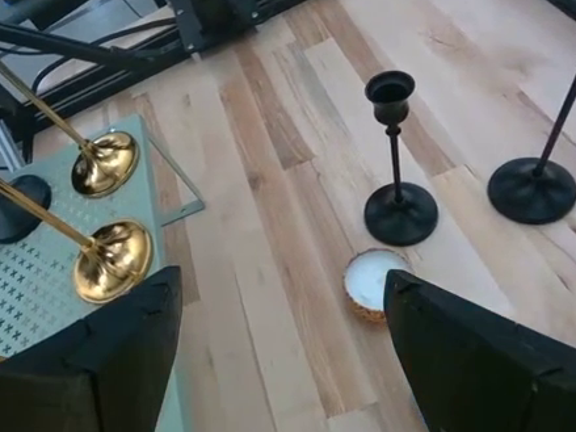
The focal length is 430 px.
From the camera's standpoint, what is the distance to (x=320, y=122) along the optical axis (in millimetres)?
518

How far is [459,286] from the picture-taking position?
1.258 feet

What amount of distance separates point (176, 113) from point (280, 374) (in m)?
0.394

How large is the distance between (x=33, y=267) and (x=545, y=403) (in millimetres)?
354

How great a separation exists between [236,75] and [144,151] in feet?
0.978

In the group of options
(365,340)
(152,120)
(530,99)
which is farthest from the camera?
(152,120)

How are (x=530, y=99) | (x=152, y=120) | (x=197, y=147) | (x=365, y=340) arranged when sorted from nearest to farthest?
(x=365, y=340)
(x=530, y=99)
(x=197, y=147)
(x=152, y=120)

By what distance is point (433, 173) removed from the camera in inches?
17.51

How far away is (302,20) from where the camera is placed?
626 millimetres

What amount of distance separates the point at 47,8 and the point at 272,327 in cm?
80.4

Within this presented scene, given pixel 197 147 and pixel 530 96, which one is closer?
pixel 530 96

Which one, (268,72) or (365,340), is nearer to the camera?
(365,340)

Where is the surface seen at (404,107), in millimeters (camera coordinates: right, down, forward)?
(78, -74, 298)

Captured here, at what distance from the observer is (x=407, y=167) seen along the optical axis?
456 mm

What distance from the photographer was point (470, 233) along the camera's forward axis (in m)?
0.405

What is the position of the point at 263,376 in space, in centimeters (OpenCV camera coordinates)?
(-2.3, 14.5, 38.5)

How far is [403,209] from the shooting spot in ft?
1.366

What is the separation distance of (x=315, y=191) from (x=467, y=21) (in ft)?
0.947

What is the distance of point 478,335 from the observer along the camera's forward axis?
0.238 ft

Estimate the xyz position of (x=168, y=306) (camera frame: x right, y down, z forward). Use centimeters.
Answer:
(-2.5, 1.9, 8.8)

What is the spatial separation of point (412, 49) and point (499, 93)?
0.404 ft

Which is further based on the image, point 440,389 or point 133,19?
point 133,19

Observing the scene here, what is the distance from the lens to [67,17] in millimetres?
840
